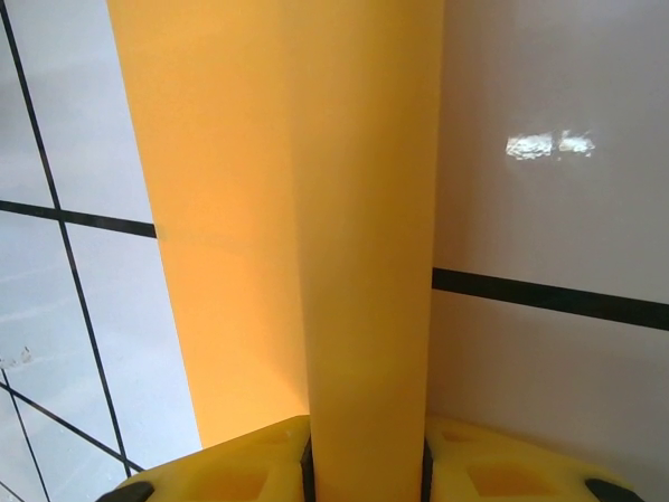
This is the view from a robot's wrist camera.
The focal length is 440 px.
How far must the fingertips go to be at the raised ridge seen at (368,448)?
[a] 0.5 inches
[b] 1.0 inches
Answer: [b] 1.0 inches
